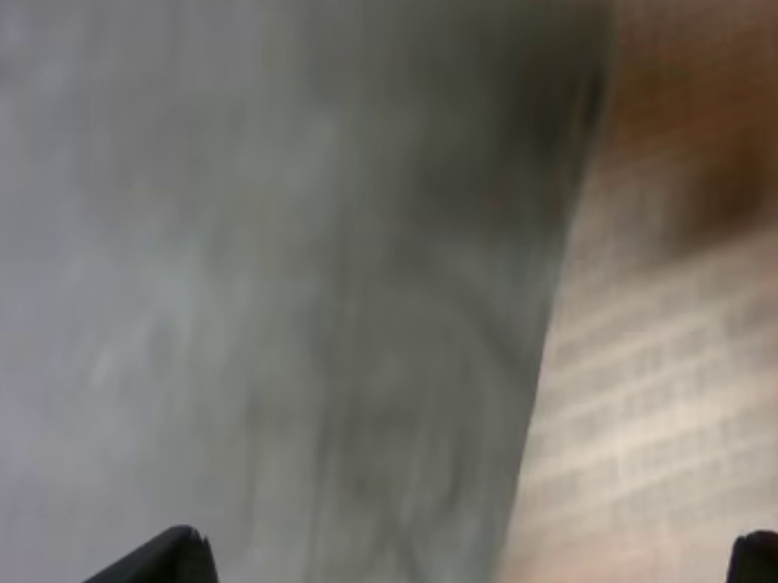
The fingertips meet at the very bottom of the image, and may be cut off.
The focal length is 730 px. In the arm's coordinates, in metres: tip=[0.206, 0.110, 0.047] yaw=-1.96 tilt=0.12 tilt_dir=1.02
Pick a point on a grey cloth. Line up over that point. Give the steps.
Grey cloth: at (173, 137)
Spot straight below the gripper: (504, 360)
Gap right in the image ≈ -0.064 m
Gap up in the image ≈ 0.043 m
Image right, in the arm's axes = (cos(yaw), sin(yaw)) = (cos(-1.96), sin(-1.96)) = (-0.379, -0.925)
Image up, in the arm's axes = (-sin(yaw), cos(yaw)) = (0.925, -0.379)
Move = gap right * image right + gap up * image up = -0.064 * (-0.379, -0.925) + 0.043 * (0.925, -0.379) = (0.064, 0.043) m
New position = tip + move = (0.206, 0.110) + (0.064, 0.043) = (0.270, 0.153) m
Distance to move = sqrt(0.064^2 + 0.043^2) = 0.077 m
Lined up before the move (within 0.02 m)? 0.077 >= 0.02, so no
